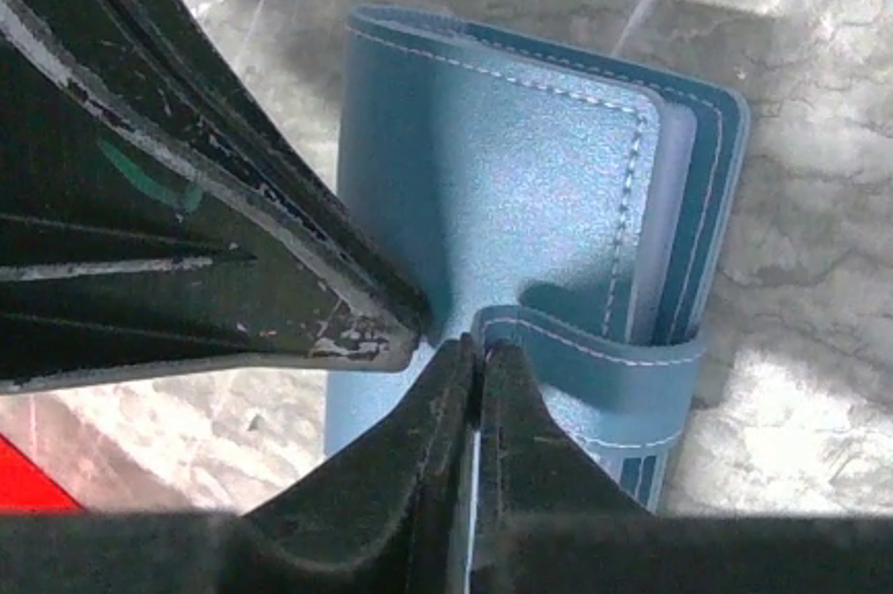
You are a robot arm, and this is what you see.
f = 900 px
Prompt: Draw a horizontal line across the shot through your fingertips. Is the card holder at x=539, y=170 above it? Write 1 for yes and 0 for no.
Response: 1.

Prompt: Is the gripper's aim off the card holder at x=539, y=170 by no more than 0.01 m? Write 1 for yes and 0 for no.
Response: 0

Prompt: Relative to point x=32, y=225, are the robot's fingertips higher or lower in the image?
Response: The robot's fingertips are lower in the image.

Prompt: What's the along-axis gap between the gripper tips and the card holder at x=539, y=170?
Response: Still 2.1 cm.

